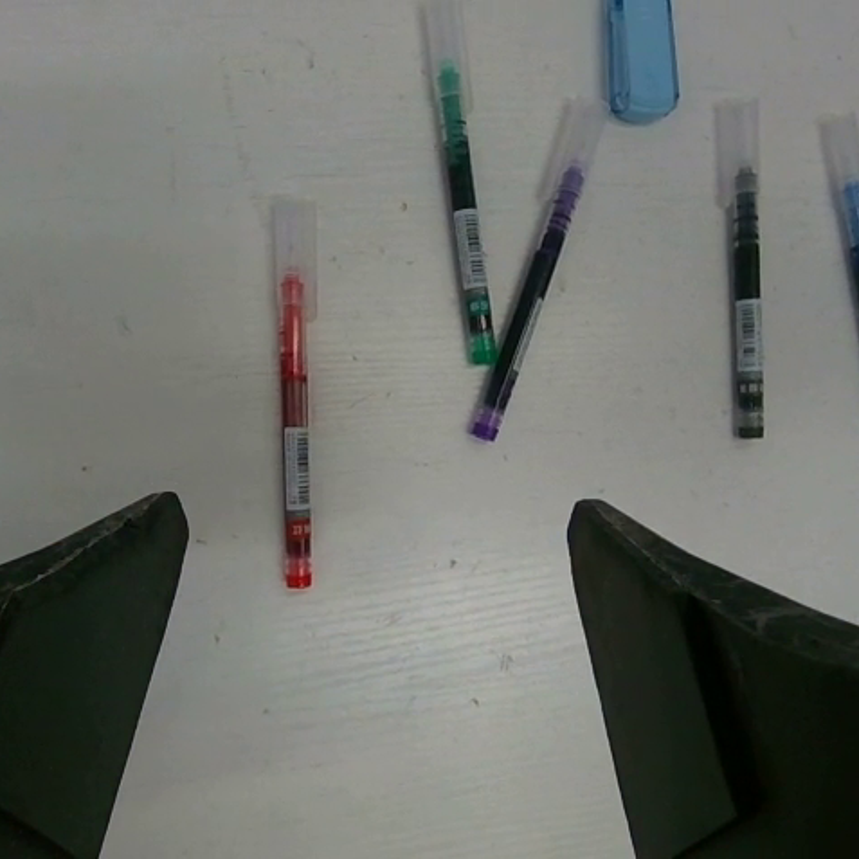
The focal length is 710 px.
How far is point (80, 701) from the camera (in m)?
0.104
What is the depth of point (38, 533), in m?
0.244
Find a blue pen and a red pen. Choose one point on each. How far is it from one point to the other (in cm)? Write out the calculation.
Blue pen: at (838, 130), depth: about 30.8 cm
Red pen: at (294, 218), depth: about 25.7 cm
Gap in the image plane: about 23.8 cm
Depth gap = 30.8 - 25.7 = 5.1 cm
Straight-line distance = sqrt(gap in the image plane^2 + depth gap^2) = sqrt(23.8^2 + 5.1^2) = 24.3 cm
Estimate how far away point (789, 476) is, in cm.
30.3
